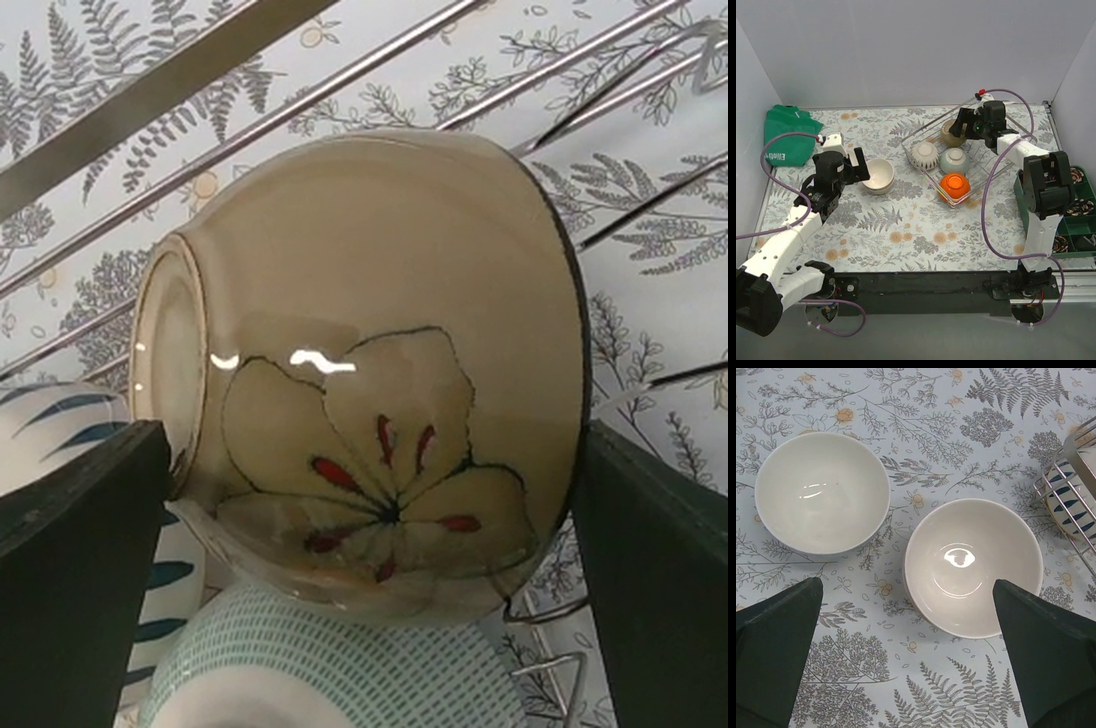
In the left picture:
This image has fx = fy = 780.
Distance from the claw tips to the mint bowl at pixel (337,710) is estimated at 65 millimeters.
